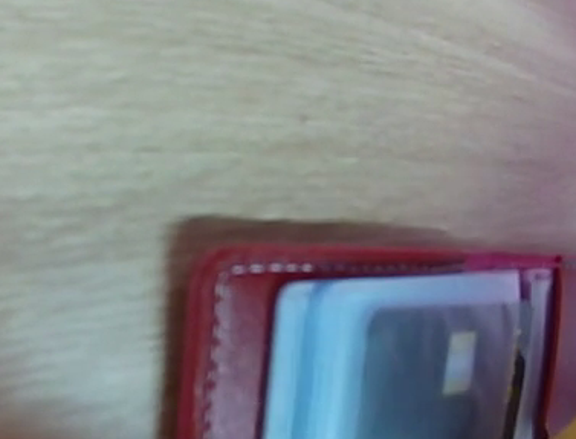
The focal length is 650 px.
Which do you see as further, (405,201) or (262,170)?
(405,201)

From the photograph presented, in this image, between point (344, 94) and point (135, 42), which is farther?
point (344, 94)

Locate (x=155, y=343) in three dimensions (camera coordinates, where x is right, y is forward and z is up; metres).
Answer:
(-0.017, 0.083, -0.016)

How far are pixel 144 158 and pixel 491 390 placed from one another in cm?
8.2

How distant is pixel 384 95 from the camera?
0.109 meters

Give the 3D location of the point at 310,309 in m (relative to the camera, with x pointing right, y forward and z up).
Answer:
(0.003, 0.091, -0.013)

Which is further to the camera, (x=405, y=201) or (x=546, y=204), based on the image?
(x=546, y=204)

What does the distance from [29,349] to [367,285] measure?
5.0 cm

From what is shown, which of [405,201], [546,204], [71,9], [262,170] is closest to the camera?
[71,9]

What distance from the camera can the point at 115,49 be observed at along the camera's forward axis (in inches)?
3.04

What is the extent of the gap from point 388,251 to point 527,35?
0.075 metres

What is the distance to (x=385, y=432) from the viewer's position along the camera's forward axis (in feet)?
0.332

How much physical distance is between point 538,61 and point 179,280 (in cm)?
11.0

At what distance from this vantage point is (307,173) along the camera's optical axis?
99 mm

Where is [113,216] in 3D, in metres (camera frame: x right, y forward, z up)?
(-0.021, 0.078, 0.001)

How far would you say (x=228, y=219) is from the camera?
90mm

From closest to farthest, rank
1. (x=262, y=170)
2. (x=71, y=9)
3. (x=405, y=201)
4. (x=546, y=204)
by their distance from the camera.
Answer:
1. (x=71, y=9)
2. (x=262, y=170)
3. (x=405, y=201)
4. (x=546, y=204)

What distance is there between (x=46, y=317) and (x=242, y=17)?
4.9cm

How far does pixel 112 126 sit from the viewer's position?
0.077m

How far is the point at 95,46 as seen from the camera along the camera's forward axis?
0.247 feet

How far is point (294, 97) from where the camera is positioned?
96 mm

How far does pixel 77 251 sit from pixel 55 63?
0.076ft

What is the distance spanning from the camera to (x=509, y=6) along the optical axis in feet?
0.451
